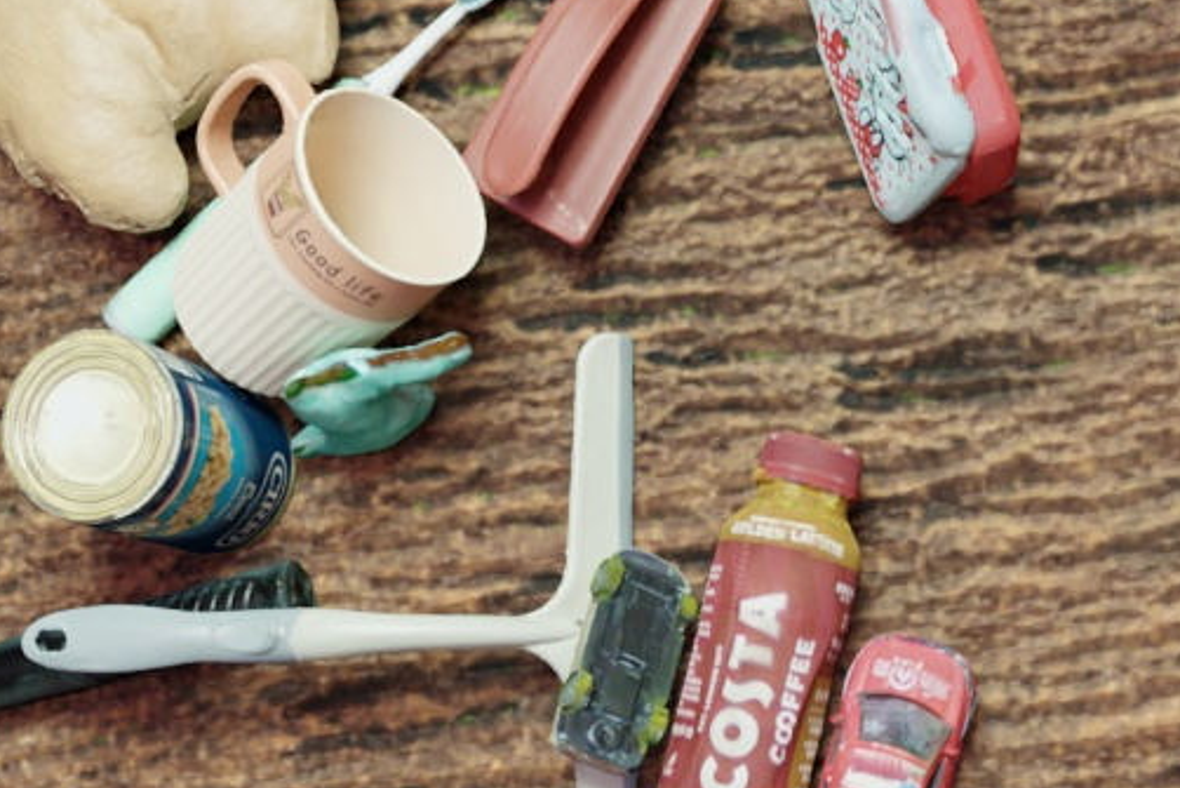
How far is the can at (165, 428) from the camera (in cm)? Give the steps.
Opposite edges: (7, 398), (289, 493)
True size ≈ 11.9 cm
Size in pixels = sqrt((289 - 7)^2 + (493 - 398)^2) = 298 px
Focal length ≈ 2160 px
Depth = focal length * true size / size in pixels = 2160 * 11.9 / 298 = 86.3 cm
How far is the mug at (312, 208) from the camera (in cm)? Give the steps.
Opposite edges: (275, 60), (275, 396)
True size ≈ 13.2 cm
Size in pixels = 396 - 60 = 336 px
Depth = focal length * true size / size in pixels = 2160 * 13.2 / 336 = 84.9 cm
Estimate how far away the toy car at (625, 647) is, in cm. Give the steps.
Opposite edges: (657, 555), (598, 766)
True size ≈ 8.6 cm
Size in pixels = sqrt((657 - 598)^2 + (766 - 555)^2) = 219 px
Depth = focal length * true size / size in pixels = 2160 * 8.6 / 219 = 84.8 cm
